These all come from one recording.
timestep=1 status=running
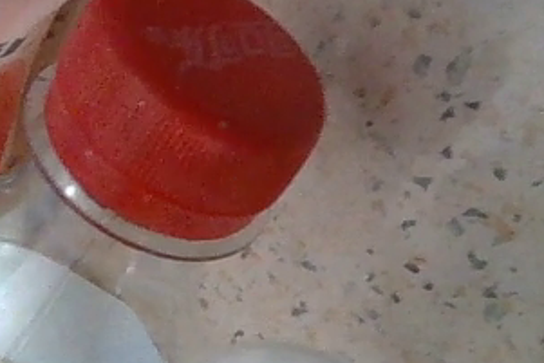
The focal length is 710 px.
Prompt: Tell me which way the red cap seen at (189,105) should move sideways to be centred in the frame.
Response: right

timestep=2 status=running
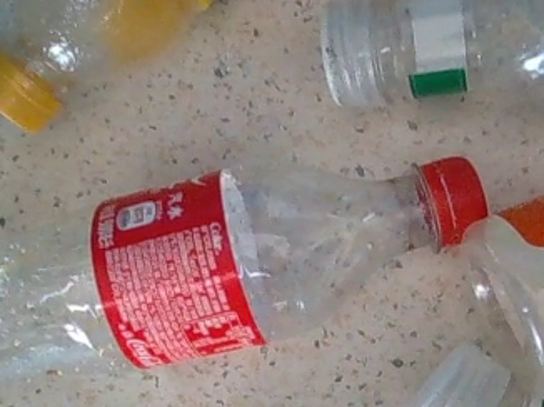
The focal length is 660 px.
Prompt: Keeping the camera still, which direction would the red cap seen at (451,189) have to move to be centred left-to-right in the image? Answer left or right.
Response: left

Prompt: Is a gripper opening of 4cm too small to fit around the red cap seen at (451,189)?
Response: no

